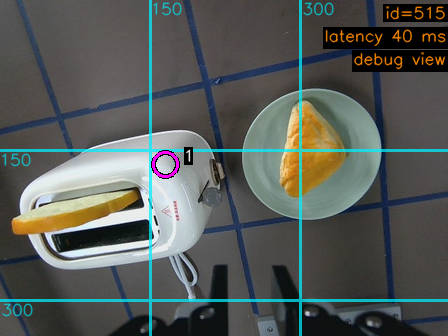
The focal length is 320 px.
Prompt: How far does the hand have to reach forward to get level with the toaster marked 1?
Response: 8.2 inches

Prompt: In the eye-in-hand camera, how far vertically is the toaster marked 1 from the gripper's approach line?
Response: up by 1.7 inches

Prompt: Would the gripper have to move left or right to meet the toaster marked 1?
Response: left

